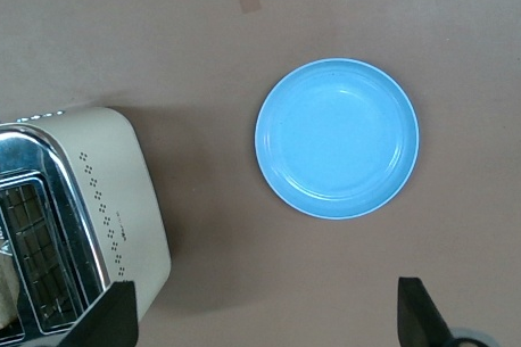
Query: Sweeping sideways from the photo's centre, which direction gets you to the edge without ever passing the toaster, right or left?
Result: Right
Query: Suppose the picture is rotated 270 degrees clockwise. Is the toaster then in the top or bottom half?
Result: Bottom
